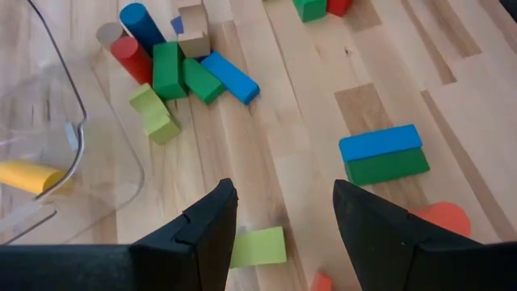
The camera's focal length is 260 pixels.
If a robot correctly reported which side of the red cylinder @ (128, 52) the light green block @ (259, 246) is on, what did it report, right or left?
Right.

If the picture were mirrored vertically, on which side of the light green block @ (259, 246) would the red cylinder @ (128, 52) show up, right or left?
Left.

Reading the picture downward from its upper edge, which comes last, the pale unpainted wooden block @ (195, 40) or the light green block @ (259, 246)?
The light green block.

